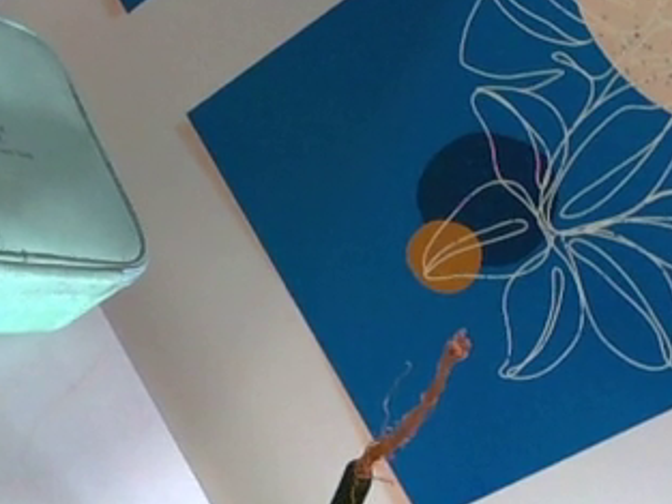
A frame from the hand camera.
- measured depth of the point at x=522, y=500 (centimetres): 70.6
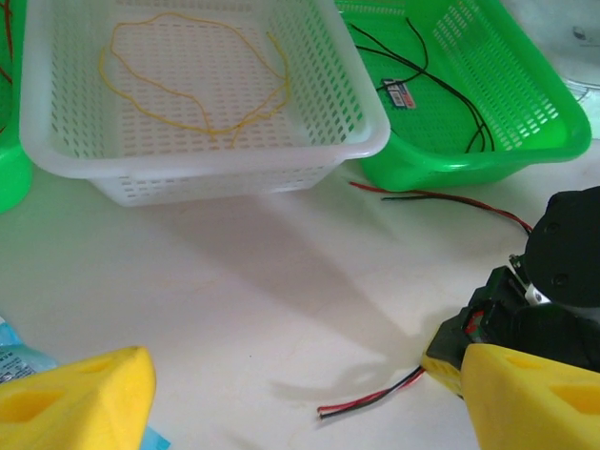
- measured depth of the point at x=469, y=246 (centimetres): 40.1
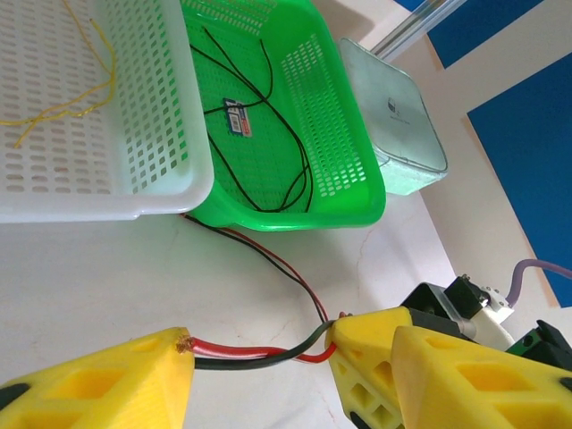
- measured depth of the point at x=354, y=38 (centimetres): 78.7
